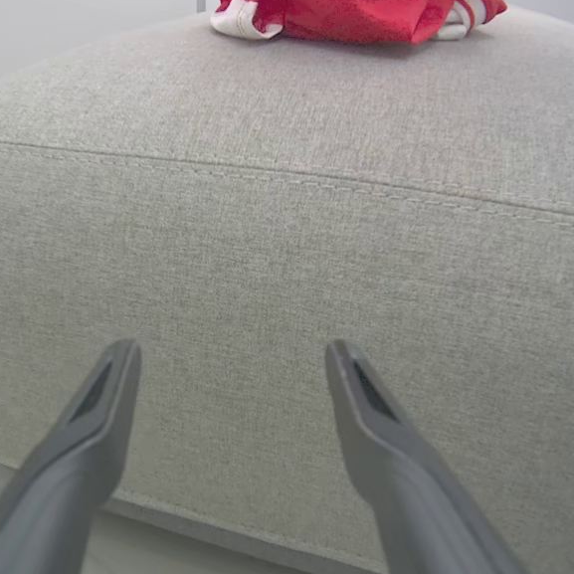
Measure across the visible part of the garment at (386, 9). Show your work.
True size: about 17.6 cm
Edge pixels: (218, 9), (504, 9)
Apparent size = 504 - 218 = 286 px
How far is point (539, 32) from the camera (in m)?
0.320
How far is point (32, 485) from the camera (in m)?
0.070
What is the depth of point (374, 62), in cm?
25.5
